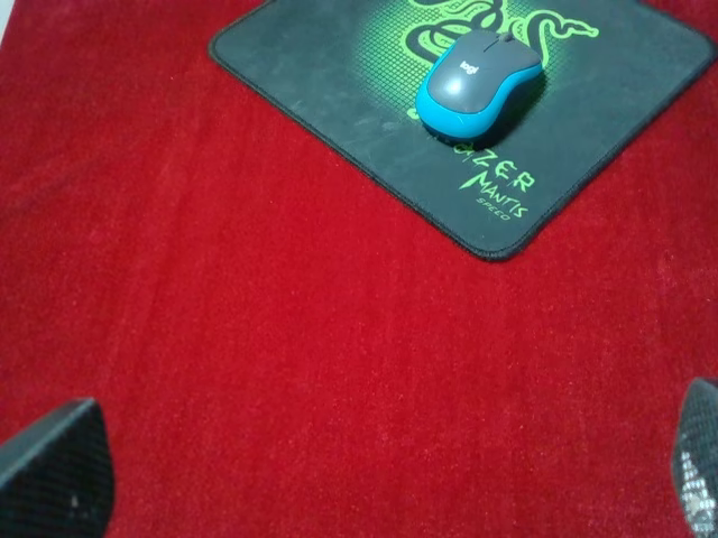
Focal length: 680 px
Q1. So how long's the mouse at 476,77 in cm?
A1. Around 8.2 cm long.

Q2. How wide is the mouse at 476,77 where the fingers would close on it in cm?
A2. Approximately 5.2 cm.

